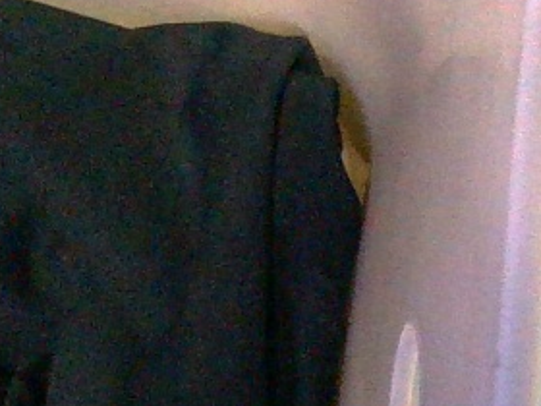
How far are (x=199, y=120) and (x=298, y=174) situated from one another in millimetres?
30

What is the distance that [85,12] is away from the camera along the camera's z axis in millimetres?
238

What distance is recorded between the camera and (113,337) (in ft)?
0.657

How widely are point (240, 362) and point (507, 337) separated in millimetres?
131

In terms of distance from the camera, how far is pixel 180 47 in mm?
218

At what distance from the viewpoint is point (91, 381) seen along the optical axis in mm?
198

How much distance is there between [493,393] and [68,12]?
198 millimetres

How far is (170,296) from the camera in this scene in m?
0.197

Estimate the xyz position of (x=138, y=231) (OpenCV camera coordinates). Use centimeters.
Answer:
(-3.4, 0.8, 20.2)

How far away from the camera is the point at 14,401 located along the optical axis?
8.25 inches

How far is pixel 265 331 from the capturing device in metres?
0.194

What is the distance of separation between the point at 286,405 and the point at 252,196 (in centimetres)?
5.4

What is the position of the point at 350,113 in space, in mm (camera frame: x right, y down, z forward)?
(22, -24, 211)

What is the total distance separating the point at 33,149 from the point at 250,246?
0.064m

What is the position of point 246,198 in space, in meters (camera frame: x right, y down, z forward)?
(-0.006, -0.001, 0.199)

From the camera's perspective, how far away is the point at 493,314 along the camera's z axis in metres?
0.066

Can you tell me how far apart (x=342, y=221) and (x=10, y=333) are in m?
0.097

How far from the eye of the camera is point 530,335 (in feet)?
0.209
